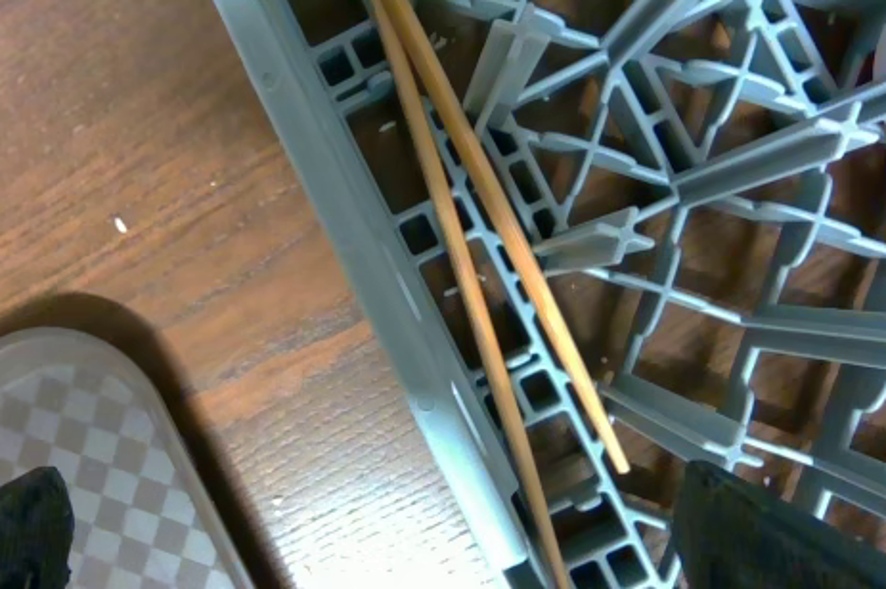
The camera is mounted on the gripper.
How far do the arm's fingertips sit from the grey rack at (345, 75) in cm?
17.0 centimetres.
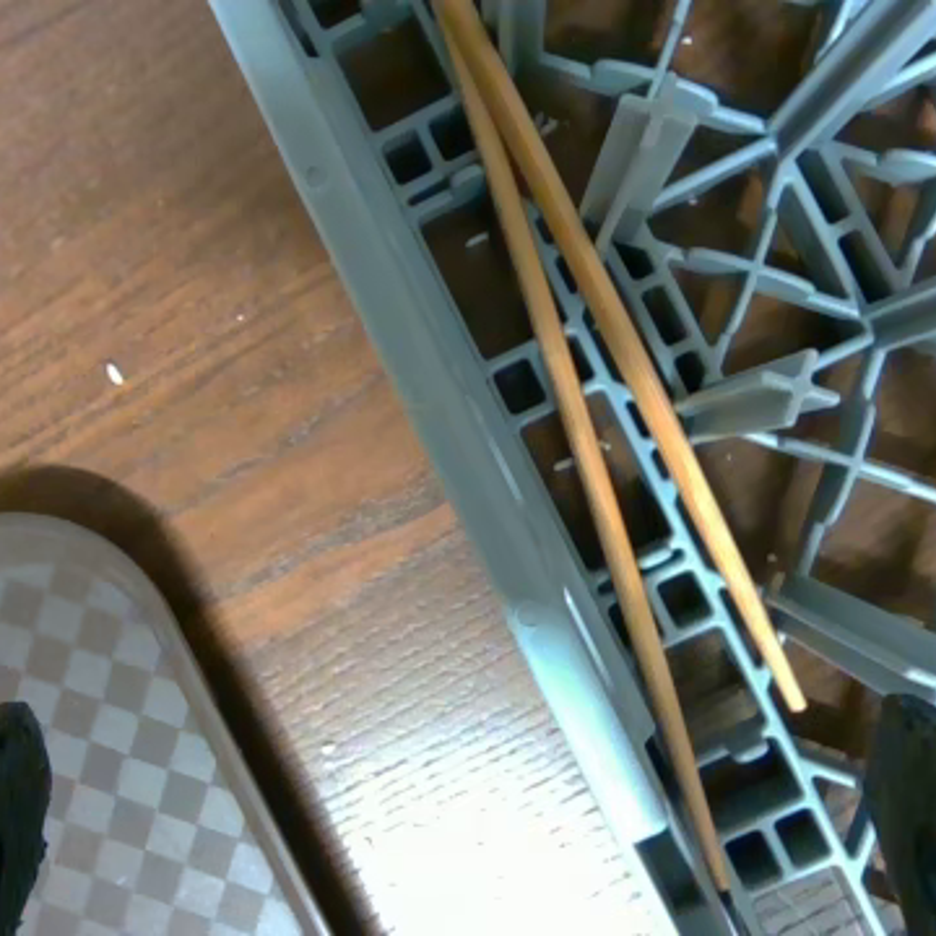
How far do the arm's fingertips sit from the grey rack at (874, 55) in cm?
15.9 centimetres.
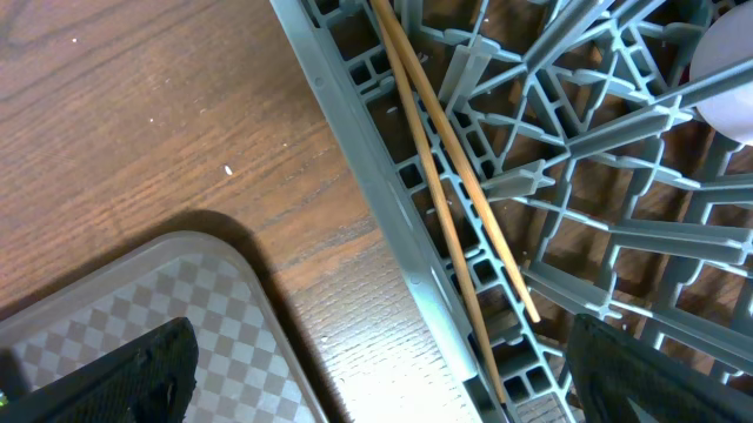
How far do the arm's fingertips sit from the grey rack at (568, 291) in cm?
10.5 centimetres.
